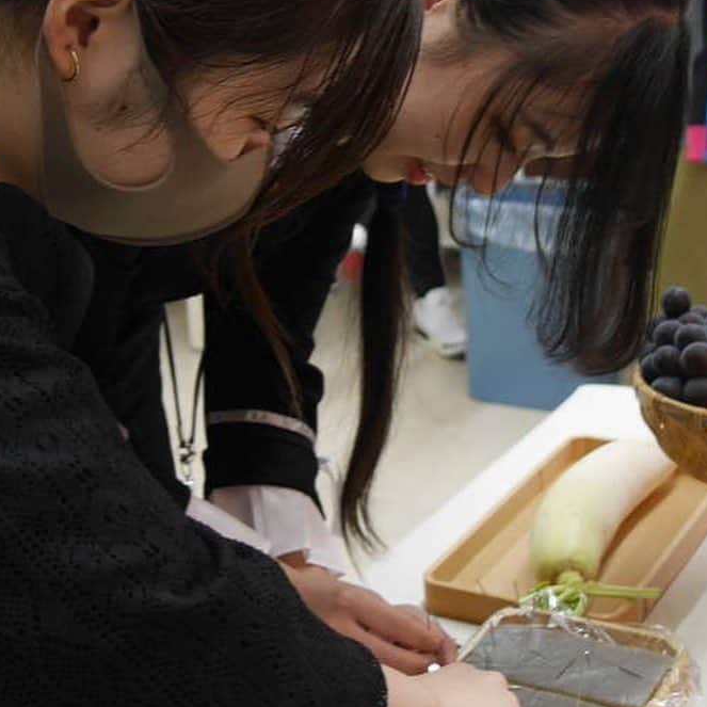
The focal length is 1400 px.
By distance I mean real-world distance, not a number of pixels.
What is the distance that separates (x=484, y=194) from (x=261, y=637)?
0.57 metres

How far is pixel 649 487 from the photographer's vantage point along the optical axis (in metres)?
1.33

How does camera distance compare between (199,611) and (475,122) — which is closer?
(199,611)

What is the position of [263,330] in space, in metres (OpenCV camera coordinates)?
(-0.08, -0.02, 1.24)

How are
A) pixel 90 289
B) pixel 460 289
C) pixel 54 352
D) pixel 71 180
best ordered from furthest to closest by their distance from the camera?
1. pixel 460 289
2. pixel 90 289
3. pixel 71 180
4. pixel 54 352

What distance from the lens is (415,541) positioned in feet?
4.29

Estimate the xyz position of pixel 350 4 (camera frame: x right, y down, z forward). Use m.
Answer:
(0.00, -0.17, 0.68)

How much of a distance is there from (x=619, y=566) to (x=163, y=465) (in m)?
0.42

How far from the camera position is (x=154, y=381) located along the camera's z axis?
127 centimetres

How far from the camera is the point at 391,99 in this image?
2.41ft

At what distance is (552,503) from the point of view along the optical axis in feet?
4.02

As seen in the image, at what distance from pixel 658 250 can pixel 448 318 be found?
2.39 meters

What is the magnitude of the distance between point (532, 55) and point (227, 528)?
1.54ft

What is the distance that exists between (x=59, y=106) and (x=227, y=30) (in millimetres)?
104

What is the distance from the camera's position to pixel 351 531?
131cm

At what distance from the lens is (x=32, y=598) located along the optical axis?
1.98ft

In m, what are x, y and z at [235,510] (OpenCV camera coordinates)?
(-0.11, 0.14, 1.29)

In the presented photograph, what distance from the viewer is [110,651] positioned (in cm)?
62

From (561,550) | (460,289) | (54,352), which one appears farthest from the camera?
(460,289)

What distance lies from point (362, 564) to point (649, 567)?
313 mm

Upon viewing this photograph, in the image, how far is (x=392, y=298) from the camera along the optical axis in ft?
4.16

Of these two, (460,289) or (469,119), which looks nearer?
(469,119)
